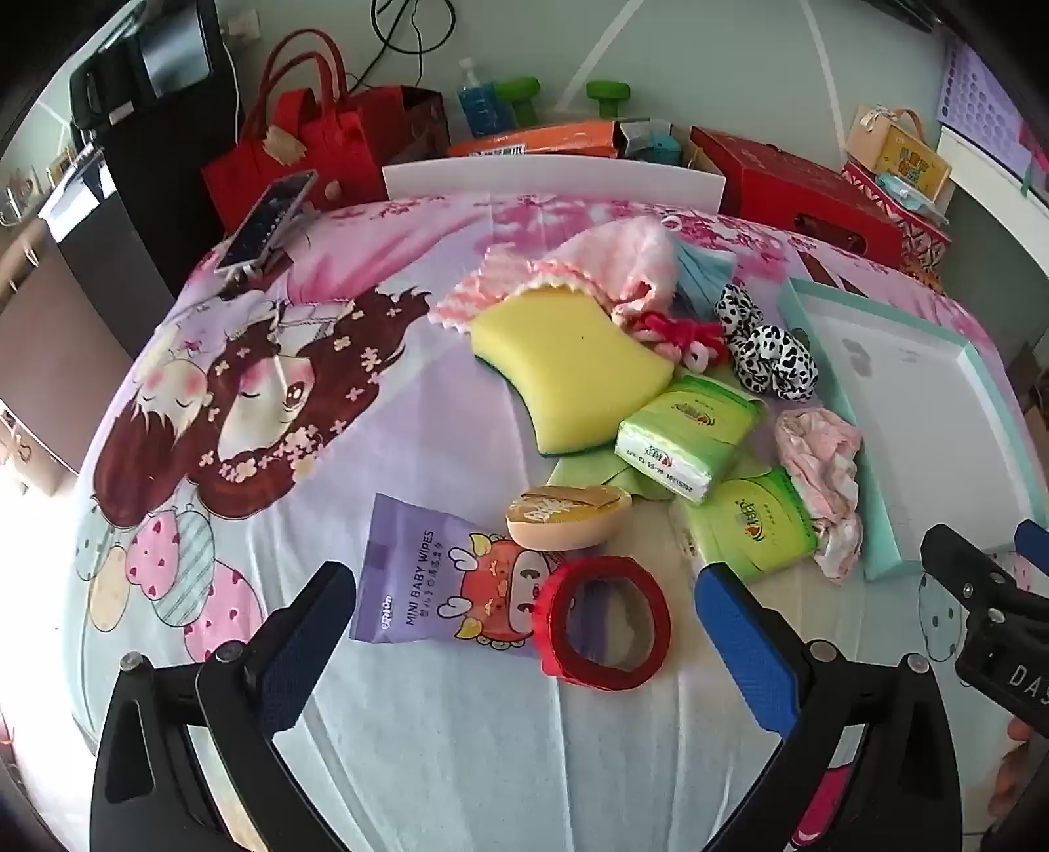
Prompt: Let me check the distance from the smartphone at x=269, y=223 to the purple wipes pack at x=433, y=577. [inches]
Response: 16.3 inches

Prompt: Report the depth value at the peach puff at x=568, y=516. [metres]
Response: 0.140 metres or so.

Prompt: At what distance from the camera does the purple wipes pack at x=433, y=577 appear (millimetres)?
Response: Maybe 149 millimetres.

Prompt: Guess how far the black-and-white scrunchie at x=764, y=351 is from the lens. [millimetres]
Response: Somewhere near 189 millimetres.

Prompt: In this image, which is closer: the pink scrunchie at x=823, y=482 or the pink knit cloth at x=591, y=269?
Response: The closer one is the pink scrunchie.

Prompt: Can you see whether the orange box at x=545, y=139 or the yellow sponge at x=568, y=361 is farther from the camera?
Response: Probably the orange box.

